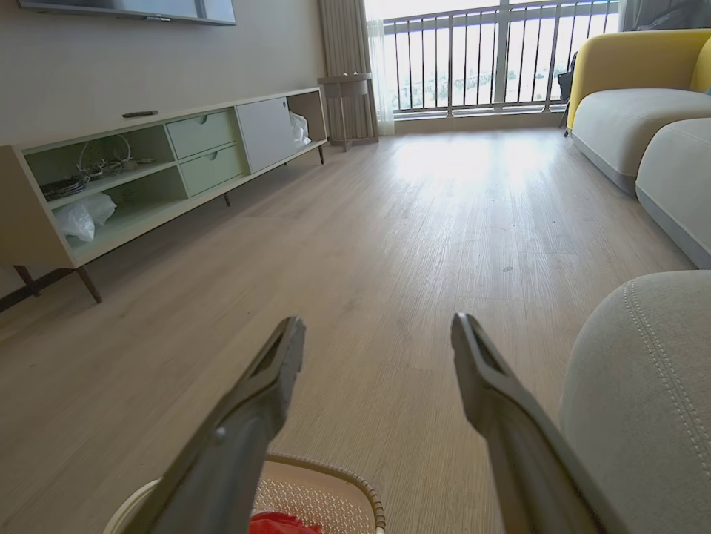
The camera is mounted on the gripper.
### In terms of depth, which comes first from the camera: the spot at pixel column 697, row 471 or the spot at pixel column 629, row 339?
the spot at pixel column 697, row 471

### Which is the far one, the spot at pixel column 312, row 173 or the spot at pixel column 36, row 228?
the spot at pixel column 312, row 173

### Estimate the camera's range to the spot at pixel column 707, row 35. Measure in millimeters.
1838 mm

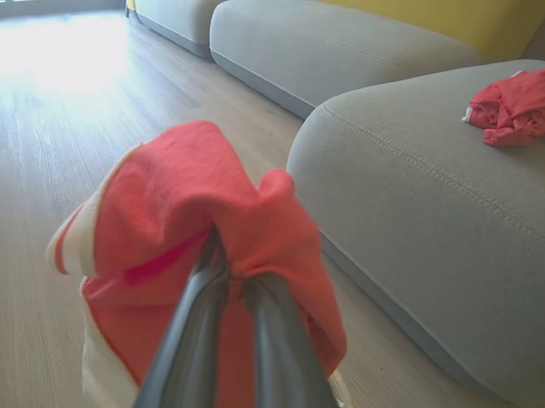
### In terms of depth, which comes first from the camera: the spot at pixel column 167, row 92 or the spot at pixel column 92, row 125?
the spot at pixel column 92, row 125

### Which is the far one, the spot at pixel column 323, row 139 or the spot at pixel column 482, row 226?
the spot at pixel column 323, row 139

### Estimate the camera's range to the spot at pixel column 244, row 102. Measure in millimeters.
1288 mm

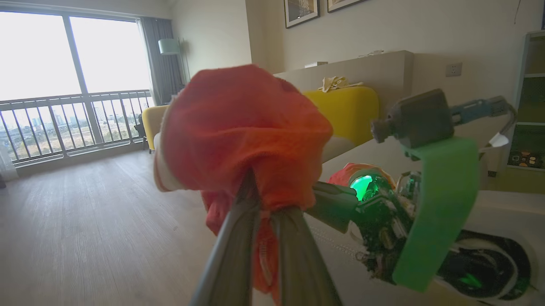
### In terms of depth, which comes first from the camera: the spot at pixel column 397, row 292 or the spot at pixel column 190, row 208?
the spot at pixel column 397, row 292

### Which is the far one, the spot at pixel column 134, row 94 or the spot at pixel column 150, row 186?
the spot at pixel column 134, row 94

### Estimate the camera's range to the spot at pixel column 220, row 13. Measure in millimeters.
2525 mm

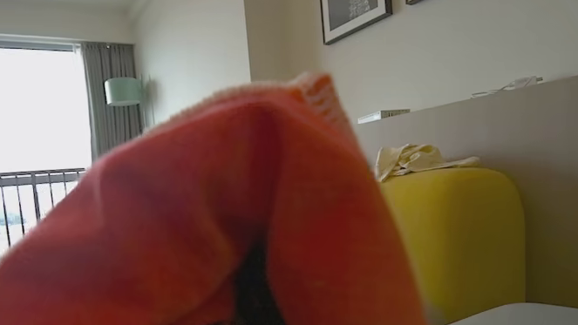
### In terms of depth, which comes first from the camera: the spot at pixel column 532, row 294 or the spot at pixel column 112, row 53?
the spot at pixel column 532, row 294

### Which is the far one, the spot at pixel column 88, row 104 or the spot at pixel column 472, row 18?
the spot at pixel column 88, row 104

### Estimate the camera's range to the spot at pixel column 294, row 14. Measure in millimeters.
2464 mm

